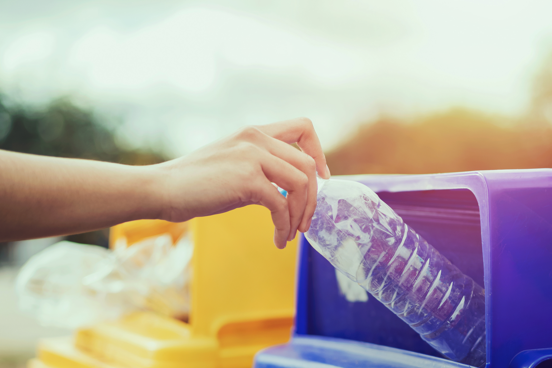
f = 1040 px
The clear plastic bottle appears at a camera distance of 1.24 meters.
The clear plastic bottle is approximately 0.09 meters in width.
